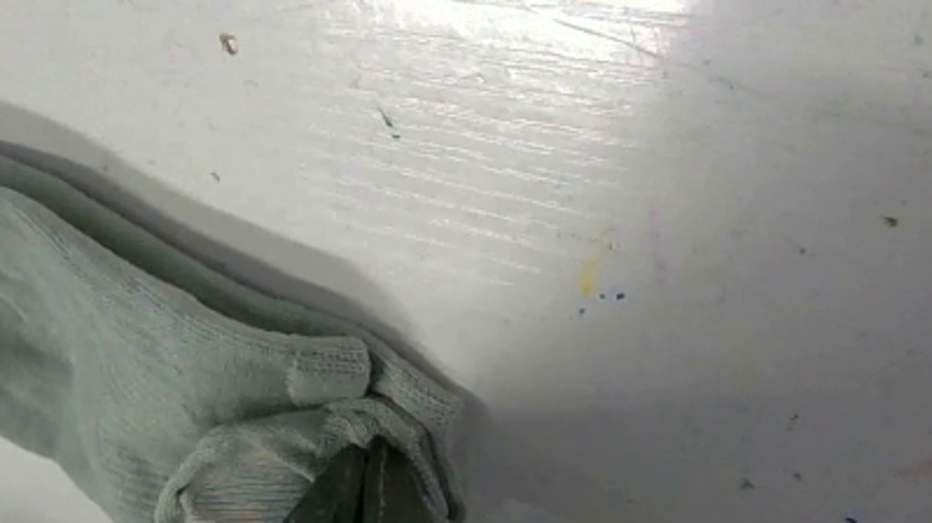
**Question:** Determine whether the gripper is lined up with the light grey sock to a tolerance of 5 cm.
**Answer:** Yes

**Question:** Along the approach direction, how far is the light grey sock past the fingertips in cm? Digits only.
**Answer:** 1.2

